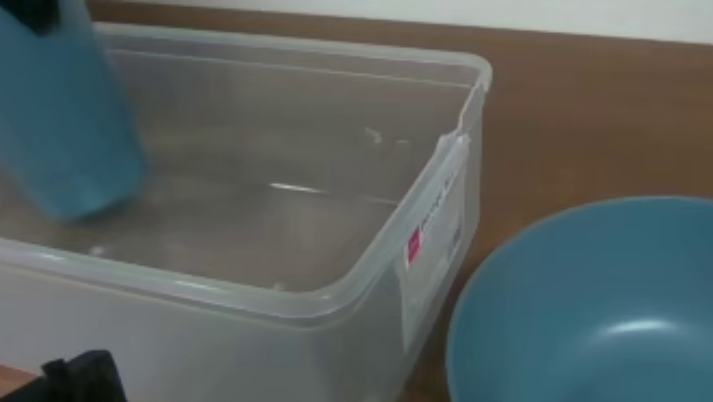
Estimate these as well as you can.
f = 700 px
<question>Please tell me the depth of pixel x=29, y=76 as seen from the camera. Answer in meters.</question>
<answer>0.366 meters</answer>
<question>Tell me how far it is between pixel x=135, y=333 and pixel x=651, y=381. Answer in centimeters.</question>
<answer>20.7 centimeters</answer>
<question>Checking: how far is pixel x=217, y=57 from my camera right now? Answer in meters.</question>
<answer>0.414 meters</answer>
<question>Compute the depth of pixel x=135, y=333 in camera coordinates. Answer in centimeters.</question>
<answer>28.2 centimeters</answer>
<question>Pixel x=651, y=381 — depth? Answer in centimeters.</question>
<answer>28.8 centimeters</answer>
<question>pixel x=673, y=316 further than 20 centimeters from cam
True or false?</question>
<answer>true</answer>
